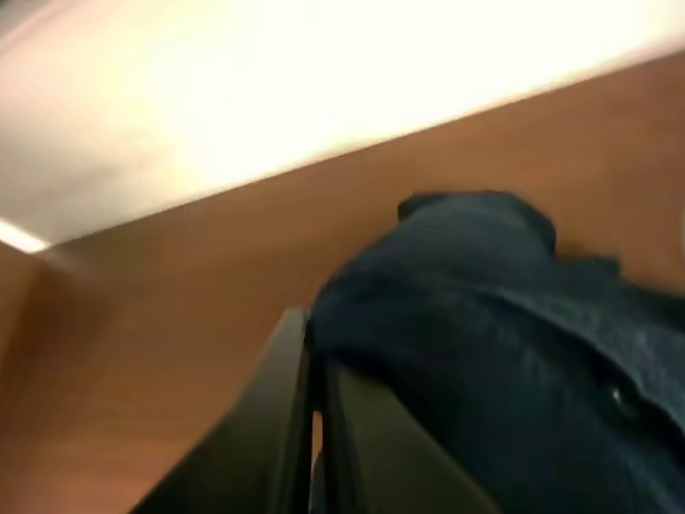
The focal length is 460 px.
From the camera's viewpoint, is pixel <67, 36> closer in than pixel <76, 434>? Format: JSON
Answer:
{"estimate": true}
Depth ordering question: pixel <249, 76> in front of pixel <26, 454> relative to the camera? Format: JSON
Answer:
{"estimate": true}
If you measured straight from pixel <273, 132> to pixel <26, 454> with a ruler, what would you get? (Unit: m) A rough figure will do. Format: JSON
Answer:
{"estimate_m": 0.69}
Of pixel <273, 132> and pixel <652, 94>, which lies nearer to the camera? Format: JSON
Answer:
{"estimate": "pixel <652, 94>"}
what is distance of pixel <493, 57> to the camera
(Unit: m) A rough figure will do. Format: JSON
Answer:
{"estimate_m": 0.57}
